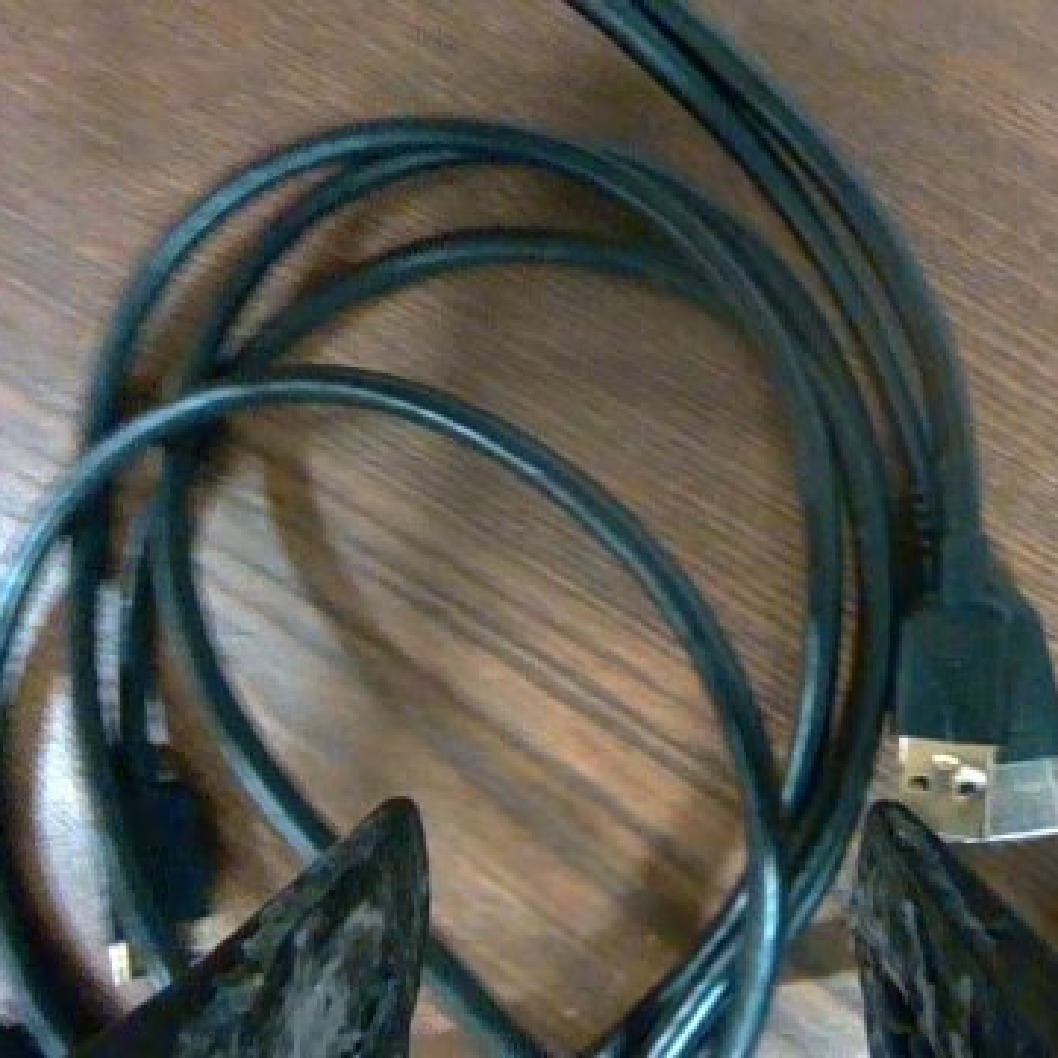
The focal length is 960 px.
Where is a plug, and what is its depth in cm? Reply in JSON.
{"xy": [983, 736], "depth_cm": 13.2}
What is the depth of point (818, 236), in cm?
15.4
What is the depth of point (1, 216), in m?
0.177
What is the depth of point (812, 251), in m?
0.155
